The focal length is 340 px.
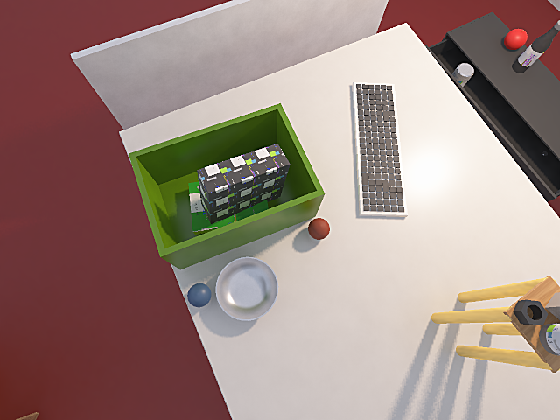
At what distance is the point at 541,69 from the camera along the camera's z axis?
58.45 inches

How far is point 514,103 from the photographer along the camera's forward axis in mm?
1421

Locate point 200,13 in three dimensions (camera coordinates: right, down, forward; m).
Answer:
(-0.217, -0.539, 0.932)

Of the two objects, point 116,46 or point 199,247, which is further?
point 116,46

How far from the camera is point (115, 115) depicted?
3.612 ft

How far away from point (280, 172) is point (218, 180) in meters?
0.152

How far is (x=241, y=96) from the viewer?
1.044 meters

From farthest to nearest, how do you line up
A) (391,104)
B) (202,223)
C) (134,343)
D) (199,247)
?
(134,343)
(391,104)
(202,223)
(199,247)

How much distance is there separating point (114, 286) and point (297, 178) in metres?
1.309

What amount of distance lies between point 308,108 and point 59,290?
61.02 inches

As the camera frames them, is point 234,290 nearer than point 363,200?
Yes

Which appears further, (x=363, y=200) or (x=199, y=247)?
(x=363, y=200)

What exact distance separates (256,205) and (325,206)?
0.622 ft

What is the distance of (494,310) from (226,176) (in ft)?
1.915

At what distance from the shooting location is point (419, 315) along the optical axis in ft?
2.784

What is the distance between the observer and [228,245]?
2.749 ft

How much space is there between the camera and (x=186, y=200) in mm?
925

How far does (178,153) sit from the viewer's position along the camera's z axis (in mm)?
839

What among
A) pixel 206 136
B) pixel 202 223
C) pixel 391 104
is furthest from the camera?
pixel 391 104

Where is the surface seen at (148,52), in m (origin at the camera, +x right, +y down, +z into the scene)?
(-0.370, -0.441, 0.953)

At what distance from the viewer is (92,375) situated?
1593 millimetres

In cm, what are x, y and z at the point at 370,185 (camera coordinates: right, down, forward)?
(25.2, -6.9, 94.3)

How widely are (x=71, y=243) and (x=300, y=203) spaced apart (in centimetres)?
155.8
